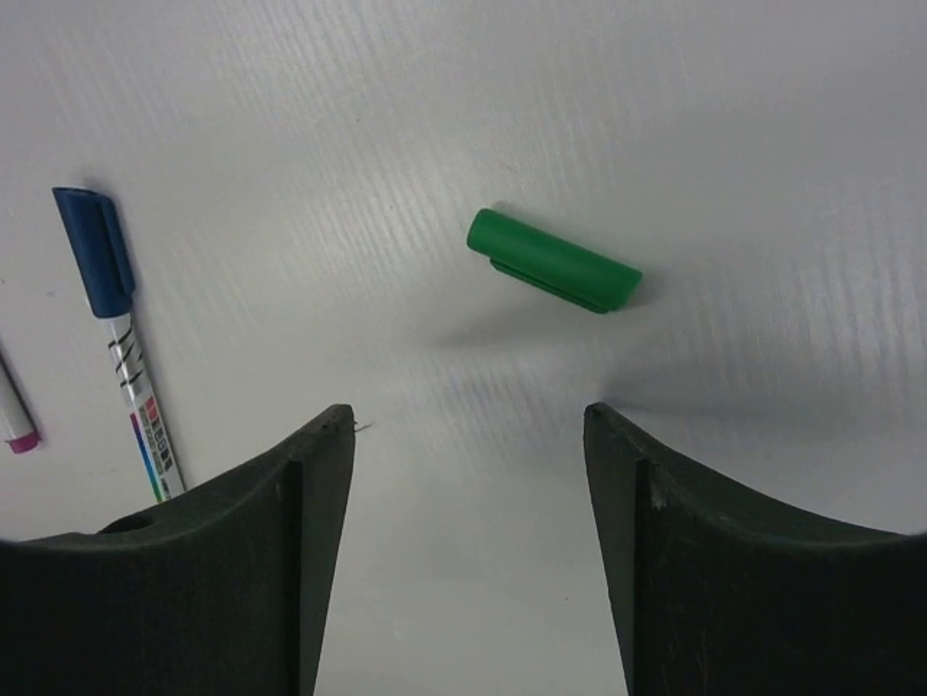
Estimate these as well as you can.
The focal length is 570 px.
Suppose the purple cap located at (x=21, y=445) and the green cap located at (x=558, y=267) swapped positions. From the camera's view, which side of the purple cap located at (x=21, y=445) would the green cap located at (x=558, y=267) sit on, left or right?

left

After rotating this photo by 180 degrees, is the purple cap located at (x=21, y=445) to the right or left of the green cap located at (x=558, y=267)?

right

